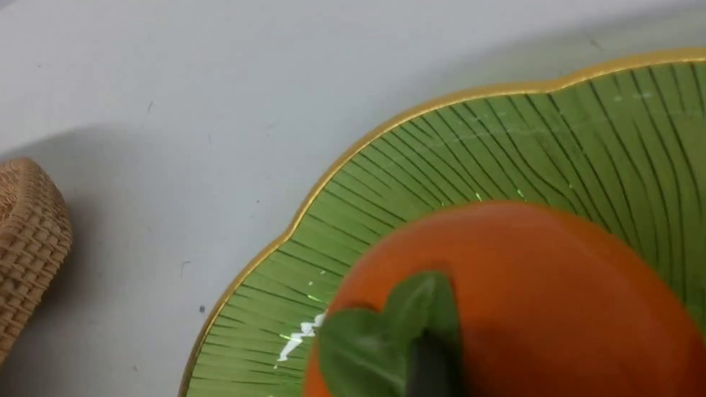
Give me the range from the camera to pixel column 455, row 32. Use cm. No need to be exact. 24
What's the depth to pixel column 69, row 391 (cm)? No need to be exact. 32
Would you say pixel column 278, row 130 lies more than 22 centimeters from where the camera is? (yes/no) Yes.
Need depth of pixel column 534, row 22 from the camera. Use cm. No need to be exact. 22
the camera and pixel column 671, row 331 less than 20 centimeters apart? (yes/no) Yes.
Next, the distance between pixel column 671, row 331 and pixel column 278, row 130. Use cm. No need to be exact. 20
